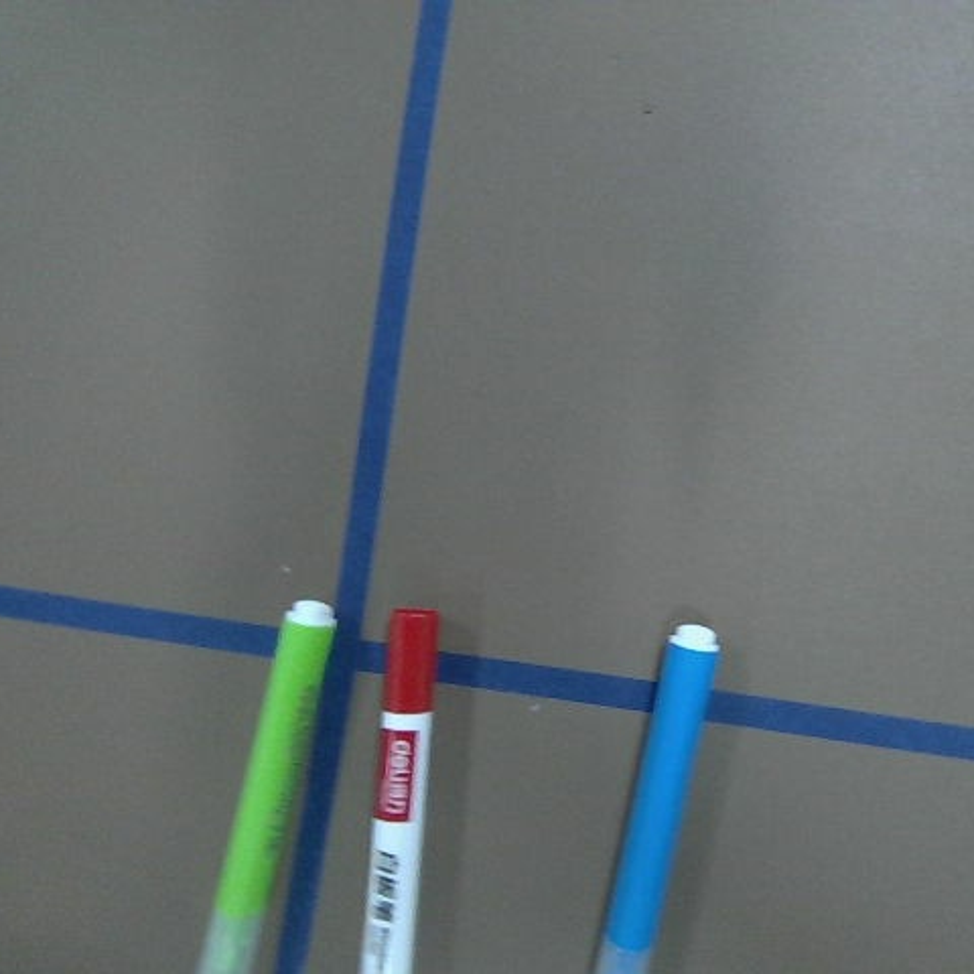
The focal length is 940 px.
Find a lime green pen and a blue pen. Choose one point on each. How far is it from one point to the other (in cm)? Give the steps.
Lime green pen: at (285, 725), depth: about 29.3 cm
Blue pen: at (690, 650), depth: about 28.4 cm
Difference across the image: about 12.9 cm
Depth difference = 29.3 - 28.4 = 0.9 cm
Straight-line distance = sqrt(difference across the image^2 + depth difference^2) = sqrt(12.9^2 + 0.9^2) = 12.9 cm
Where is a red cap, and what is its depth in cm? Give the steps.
Location: (410, 638)
Edge pixels: (407, 710), (415, 609)
Span in the image = sqrt((415 - 407)^2 + (710 - 609)^2) = 101 px
True span: about 3.1 cm
Distance = focal length * true span / span in the image = 940 * 3.1 / 101 = 28.9 cm
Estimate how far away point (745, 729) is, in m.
0.295
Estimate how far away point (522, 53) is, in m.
0.307
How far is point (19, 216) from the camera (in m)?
0.314
